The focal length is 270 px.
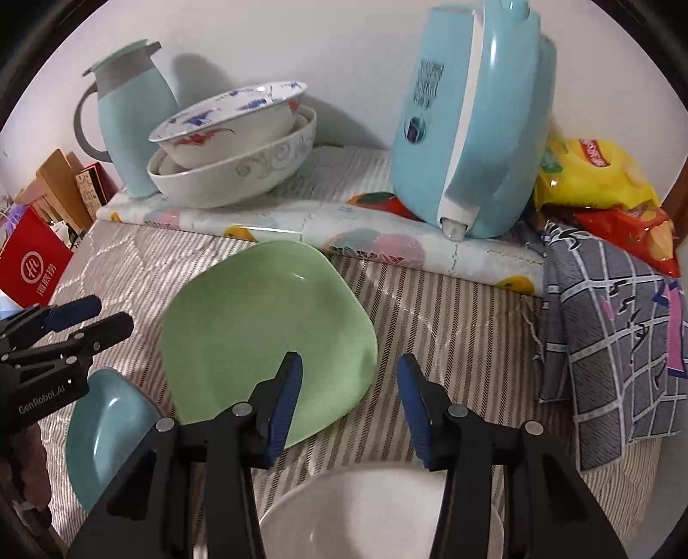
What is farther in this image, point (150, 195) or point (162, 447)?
point (150, 195)

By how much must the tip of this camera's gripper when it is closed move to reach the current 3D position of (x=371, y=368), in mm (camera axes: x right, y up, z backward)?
(12, -8, -22)

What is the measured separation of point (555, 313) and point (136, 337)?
357 millimetres

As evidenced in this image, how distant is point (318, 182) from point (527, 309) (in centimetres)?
25.0

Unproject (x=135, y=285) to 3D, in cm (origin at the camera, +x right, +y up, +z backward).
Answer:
(-23.1, 0.7, -21.7)

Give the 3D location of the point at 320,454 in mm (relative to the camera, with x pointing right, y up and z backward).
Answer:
(-19, -104, -148)

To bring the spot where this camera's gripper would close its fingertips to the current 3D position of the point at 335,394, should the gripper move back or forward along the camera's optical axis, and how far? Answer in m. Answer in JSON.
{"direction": "forward", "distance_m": 0.030}

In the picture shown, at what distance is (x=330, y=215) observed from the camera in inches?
8.54

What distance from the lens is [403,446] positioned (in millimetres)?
149

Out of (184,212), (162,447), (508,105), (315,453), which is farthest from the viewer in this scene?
(184,212)

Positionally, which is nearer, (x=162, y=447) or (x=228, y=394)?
(x=162, y=447)

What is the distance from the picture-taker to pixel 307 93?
0.271 m

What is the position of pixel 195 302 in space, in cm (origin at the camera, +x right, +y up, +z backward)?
(-12.2, -0.8, -18.3)

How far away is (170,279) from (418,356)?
23.5 centimetres

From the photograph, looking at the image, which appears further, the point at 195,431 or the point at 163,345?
the point at 163,345

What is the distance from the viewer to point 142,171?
255 millimetres

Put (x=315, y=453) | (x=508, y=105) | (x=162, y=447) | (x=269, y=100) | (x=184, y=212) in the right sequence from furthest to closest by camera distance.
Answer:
(x=269, y=100) > (x=184, y=212) > (x=315, y=453) > (x=508, y=105) > (x=162, y=447)

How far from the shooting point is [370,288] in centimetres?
20.7

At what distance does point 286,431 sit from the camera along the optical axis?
80mm

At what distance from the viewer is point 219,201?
214mm

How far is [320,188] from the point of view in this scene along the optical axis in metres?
0.270

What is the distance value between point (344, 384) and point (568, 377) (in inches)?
6.53

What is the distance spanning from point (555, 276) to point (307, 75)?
347mm

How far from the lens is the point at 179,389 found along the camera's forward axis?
0.143 metres

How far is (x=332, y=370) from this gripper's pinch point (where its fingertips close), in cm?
4.9

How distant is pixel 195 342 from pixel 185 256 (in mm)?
105

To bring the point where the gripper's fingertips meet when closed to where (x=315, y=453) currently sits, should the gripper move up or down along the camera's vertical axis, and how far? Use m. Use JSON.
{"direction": "down", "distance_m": 0.068}
